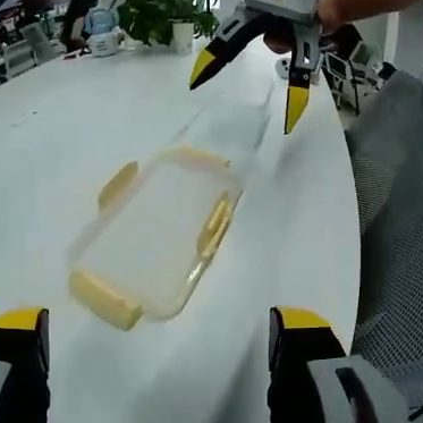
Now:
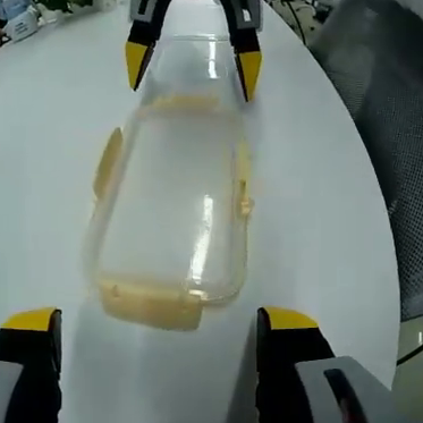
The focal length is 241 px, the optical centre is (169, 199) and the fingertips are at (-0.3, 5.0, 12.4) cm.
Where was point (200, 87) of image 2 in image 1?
[221, 147]
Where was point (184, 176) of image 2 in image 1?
[172, 214]
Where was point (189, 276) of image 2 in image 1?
[142, 288]
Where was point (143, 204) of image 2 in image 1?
[132, 225]
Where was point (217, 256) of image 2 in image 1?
[169, 281]
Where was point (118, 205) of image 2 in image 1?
[115, 221]
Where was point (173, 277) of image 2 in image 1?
[129, 285]
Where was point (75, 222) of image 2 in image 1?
[77, 222]
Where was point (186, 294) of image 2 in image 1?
[133, 300]
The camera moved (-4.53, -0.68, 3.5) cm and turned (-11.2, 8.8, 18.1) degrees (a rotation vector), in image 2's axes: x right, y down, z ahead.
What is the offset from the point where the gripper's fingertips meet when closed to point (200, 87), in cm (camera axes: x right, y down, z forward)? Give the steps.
Same point in image 1: (221, 147)
Lens distortion: large, but it mostly cancels out here
With the camera's turn undone = (221, 147) rotated by (11.2, -8.8, -18.1) degrees = (159, 88)
Parallax in x = 159 - 200 = -41 px
Pixels from centre = 159 - 169 = -10 px
Depth = (focal length * move right - pixels from centre * move ahead) / parallax = (241 * (-4.53) - (-10) * 3.5) / (-41) = (-1091.73 - (-35)) / (-41) = -1056.73 / (-41) = 25.8 cm
Right of the camera ≈ 3.6 cm
Down from the camera ≈ -12.9 cm
From the fingertips = (right, down, depth) - fingertips = (3.6, -12.9, 25.8) - (-0.3, 5.0, 12.4) = (3.9, -17.9, 13.4) cm
Is that point where the fingertips would close? no
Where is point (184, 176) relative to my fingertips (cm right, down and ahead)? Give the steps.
Same point in image 1: (172, 214)
Lens distortion: small
With the camera's turn undone = (172, 214) rotated by (11.2, -8.8, -18.1) degrees = (132, 171)
Parallax in x = 132 - 184 = -52 px
Pixels from centre = 132 - 169 = -37 px
Depth = (focal length * move right - pixels from centre * move ahead) / parallax = (241 * (-4.53) - (-37) * 3.5) / (-52) = (-1091.73 - (-129.5)) / (-52) = -962.23 / (-52) = 18.5 cm
Right of the camera = (x - centre x) * depth / focal length = (184 - 169) * 18.5 / 241 = 1.2 cm
Down from the camera = (y - centre y) * depth / focal length = (176 - 199) * 18.5 / 241 = -1.8 cm
From the fingertips = (right, down, depth) - fingertips = (1.2, -1.8, 18.5) - (-0.3, 5.0, 12.4) = (1.5, -6.8, 6.1) cm
Is that point where the fingertips would close? no
